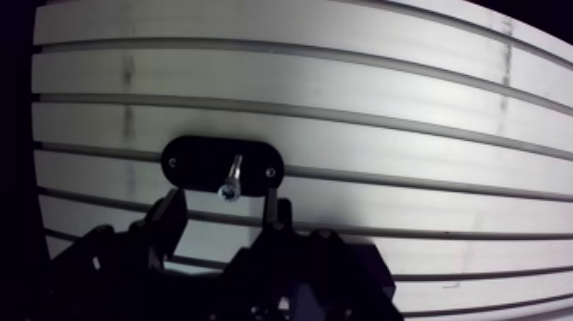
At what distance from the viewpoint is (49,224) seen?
0.29 metres

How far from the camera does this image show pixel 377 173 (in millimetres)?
276

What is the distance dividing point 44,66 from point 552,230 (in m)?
0.59

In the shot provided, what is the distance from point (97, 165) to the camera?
0.901 feet

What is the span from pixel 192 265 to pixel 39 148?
8.17 inches

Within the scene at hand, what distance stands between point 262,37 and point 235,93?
0.05 metres

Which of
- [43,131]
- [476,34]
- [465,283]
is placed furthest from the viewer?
[465,283]

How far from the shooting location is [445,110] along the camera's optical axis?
258 mm

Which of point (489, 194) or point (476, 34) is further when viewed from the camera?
point (489, 194)

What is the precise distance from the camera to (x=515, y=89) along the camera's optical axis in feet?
0.83

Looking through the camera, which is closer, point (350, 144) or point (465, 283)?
point (350, 144)

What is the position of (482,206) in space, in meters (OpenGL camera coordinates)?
(0.199, -0.037, -0.281)

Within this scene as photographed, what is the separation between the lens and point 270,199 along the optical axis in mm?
161

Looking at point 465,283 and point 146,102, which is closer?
point 146,102

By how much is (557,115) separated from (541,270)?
0.655ft

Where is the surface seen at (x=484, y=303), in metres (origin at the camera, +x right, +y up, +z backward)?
(0.242, -0.161, -0.314)

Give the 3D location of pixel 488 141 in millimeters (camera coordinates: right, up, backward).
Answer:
(198, 27, -270)

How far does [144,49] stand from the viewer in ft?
0.81

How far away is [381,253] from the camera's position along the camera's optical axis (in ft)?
0.96

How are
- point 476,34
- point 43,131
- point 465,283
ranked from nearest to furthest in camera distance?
point 476,34
point 43,131
point 465,283

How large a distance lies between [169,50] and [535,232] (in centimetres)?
42.7

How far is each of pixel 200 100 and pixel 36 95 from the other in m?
0.19

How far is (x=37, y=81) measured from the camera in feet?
0.83
